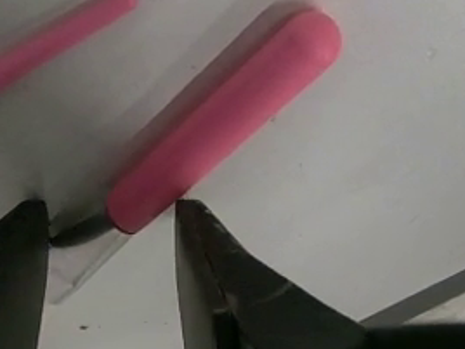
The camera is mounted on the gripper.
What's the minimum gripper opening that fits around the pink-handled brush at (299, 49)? 1.2cm
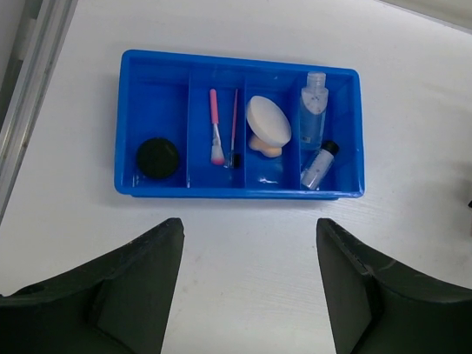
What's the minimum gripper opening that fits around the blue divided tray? 20.1cm
